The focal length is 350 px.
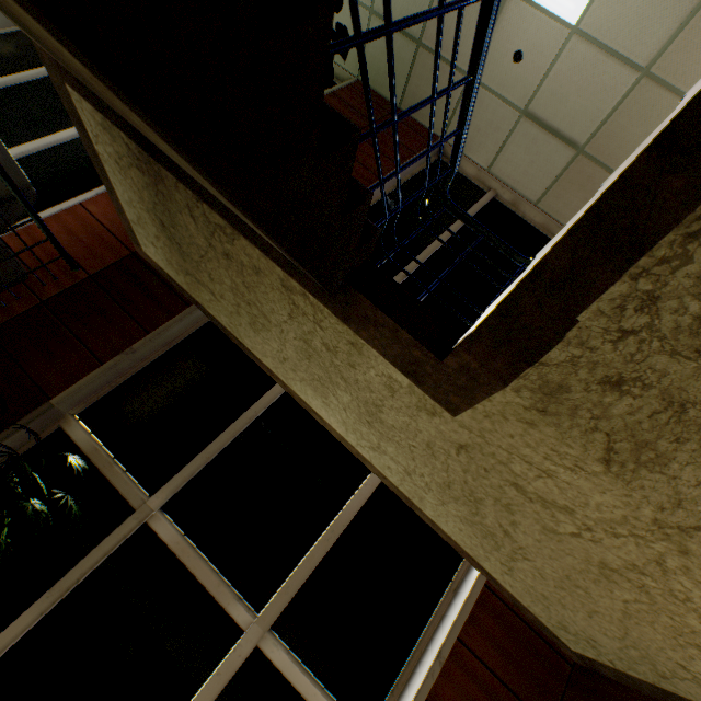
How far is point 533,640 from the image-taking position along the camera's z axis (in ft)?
10.3

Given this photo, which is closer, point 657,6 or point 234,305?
point 234,305

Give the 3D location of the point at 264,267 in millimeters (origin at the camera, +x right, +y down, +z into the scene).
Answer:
(-534, -513, 2176)

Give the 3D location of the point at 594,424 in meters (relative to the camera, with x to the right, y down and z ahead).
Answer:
(0.92, 0.28, 1.33)

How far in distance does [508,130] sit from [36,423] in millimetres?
7077

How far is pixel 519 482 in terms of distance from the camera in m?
1.82

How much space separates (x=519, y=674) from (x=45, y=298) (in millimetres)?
5682

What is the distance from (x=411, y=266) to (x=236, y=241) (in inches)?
126

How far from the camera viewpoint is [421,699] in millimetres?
2779

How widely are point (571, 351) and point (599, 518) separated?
86cm

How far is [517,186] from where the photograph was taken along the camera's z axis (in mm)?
5922

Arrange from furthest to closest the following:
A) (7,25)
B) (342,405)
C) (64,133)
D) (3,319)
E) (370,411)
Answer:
(7,25), (64,133), (3,319), (342,405), (370,411)

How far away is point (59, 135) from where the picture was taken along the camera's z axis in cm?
472

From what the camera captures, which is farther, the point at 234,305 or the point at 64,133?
the point at 64,133

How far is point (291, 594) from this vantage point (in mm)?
3025

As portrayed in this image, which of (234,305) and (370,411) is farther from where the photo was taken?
(234,305)

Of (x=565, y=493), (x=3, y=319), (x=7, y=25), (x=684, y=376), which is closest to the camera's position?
(x=684, y=376)

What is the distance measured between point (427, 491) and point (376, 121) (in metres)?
6.09

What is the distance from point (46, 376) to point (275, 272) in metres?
2.76

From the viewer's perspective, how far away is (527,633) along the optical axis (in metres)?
3.14

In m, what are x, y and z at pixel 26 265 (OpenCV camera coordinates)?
(-3.12, -0.82, 3.38)

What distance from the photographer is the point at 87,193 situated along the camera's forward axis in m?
4.23

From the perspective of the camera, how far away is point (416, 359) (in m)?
1.73
